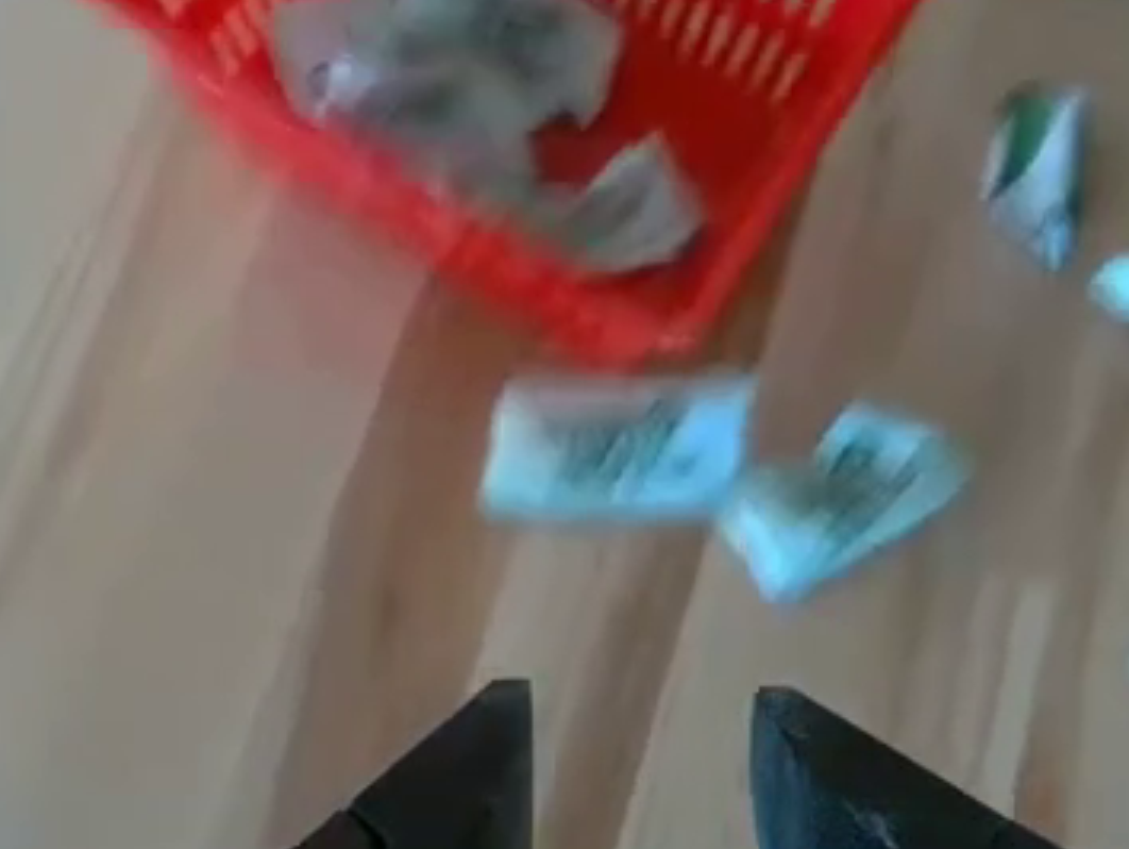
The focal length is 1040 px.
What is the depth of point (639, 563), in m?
0.251
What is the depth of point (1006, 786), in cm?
24.6
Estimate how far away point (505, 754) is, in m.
0.089
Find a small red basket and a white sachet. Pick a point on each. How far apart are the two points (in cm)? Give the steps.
Small red basket: at (751, 55), depth ≈ 26.6 cm
White sachet: at (821, 509), depth ≈ 25.1 cm
Gap across the image ≈ 11.9 cm
Depth gap = 26.6 − 25.1 = 1.5 cm
Straight-line distance = √(gap across the image² + depth gap²) = √(11.9² + 1.5²) = 12.0 cm
